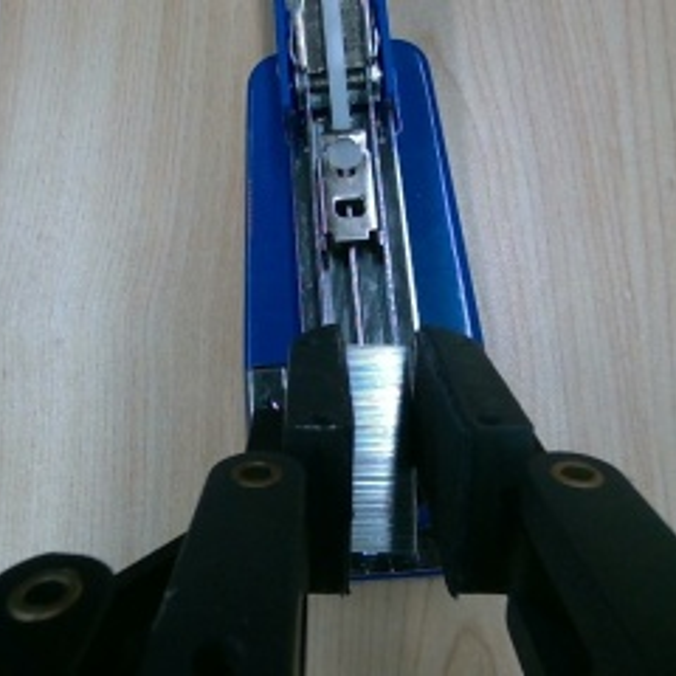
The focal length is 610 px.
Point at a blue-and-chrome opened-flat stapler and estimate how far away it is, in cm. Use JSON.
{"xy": [359, 260], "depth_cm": 13.0}
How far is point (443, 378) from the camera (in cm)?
8.6
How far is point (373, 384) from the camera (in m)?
0.10
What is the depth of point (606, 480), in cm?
6.9
